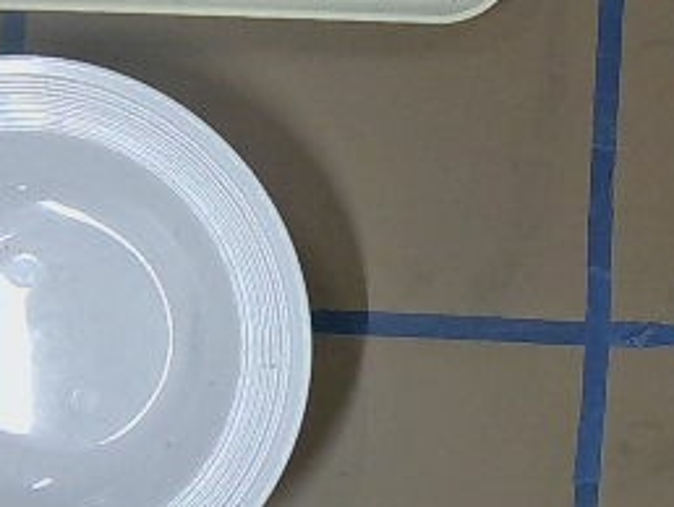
straight-line distance the spot at pixel <343, 231> to the plate at pixel <24, 335> ... 13.7cm
straight-line distance the spot at pixel <487, 218> to the spot at pixel <27, 375> ... 19.9cm
straight-line distance the spot at pixel <481, 87> to the spot at pixel <95, 233> ... 16.8cm
straight-line distance the spot at pixel <48, 422> to the spot at pixel <105, 79> ... 14.5cm
